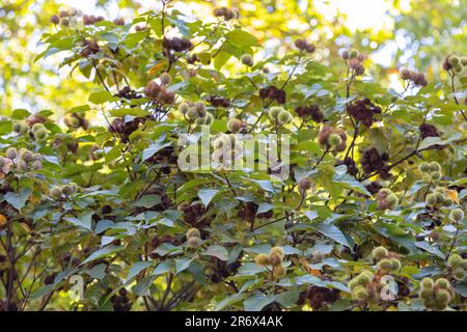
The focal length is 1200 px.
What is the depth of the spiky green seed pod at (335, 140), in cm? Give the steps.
Endpoints: (328, 139), (342, 139)
True size ~ 3.4 cm
Size in pixels = 342 - 328 = 14 px
Depth = focal length * true size / size in pixels = 1200 * 3.4 / 14 = 291.4 cm
